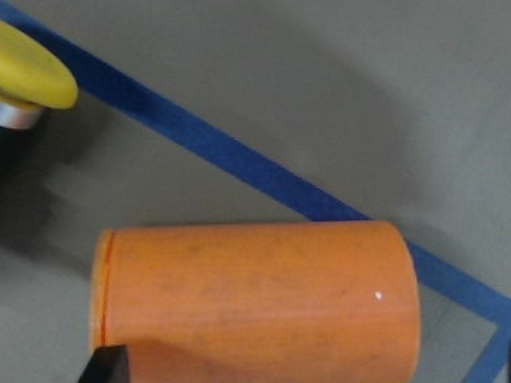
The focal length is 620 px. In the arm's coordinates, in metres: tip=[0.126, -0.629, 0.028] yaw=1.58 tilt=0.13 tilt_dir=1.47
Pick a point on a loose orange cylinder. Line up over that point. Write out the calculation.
Loose orange cylinder: pixel (254, 306)
Going straight down, the gripper lands at: (313, 357)
Gap right in the picture ≈ -0.016 m
Gap up in the picture ≈ 0.017 m
Picture right, in the arm's axes = (cos(yaw), sin(yaw)) = (cos(1.58), sin(1.58)) = (-0.009, 1.000)
Picture up, in the arm's axes = (-sin(yaw), cos(yaw)) = (-1.000, -0.009)
Move = gap right × picture right + gap up × picture up = -0.016 × (-0.009, 1.000) + 0.017 × (-1.000, -0.009) = (-0.017, -0.016) m
Target = tip + move = (0.126, -0.629) + (-0.017, -0.016) = (0.109, -0.645) m
Distance to move = √((-0.017)² + (-0.016)²) = 0.023 m
Lined up before moving (within 0.02 m)? 0.023 ≥ 0.02, so no
